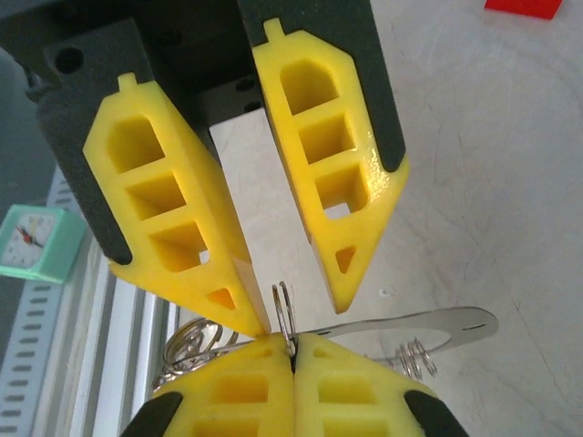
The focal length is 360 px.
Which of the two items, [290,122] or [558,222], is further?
[558,222]

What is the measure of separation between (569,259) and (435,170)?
4.58 inches

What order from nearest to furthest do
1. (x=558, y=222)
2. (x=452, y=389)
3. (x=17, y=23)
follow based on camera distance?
1. (x=17, y=23)
2. (x=452, y=389)
3. (x=558, y=222)

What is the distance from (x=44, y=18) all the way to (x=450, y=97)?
336 mm

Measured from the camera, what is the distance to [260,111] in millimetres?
360

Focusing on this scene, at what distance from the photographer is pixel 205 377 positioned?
69 mm

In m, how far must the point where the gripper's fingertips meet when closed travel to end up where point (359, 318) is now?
0.186

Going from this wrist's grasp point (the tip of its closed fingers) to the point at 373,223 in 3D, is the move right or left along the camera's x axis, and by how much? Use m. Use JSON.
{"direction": "right", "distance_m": 0.018}

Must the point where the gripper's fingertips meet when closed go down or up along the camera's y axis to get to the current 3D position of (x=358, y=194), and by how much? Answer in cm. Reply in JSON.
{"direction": "up", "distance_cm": 4.1}

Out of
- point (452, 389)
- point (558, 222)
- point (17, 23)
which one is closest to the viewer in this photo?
point (17, 23)

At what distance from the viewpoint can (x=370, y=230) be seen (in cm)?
8.0

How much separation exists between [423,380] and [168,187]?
0.771 ft

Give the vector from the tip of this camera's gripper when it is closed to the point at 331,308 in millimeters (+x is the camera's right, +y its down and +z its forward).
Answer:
(32, 32, 180)

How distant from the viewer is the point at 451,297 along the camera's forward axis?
0.263 meters

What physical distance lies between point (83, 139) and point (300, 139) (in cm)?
4.6

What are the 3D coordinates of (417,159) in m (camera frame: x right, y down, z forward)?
(0.114, -0.052, 0.312)

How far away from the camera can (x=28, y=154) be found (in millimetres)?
385

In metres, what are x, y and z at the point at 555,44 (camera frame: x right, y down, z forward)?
(0.254, -0.167, 0.337)

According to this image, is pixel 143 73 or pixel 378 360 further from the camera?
pixel 378 360

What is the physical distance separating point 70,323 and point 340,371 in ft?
1.006

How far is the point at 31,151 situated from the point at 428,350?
0.434 meters

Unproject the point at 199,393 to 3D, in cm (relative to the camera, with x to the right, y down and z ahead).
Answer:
(-1.6, 3.1, 6.4)

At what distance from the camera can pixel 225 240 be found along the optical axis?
0.081 metres

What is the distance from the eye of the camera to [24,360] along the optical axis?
0.295m

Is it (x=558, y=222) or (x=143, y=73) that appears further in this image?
(x=558, y=222)

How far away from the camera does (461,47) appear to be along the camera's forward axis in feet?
1.159

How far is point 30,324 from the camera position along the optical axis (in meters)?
0.307
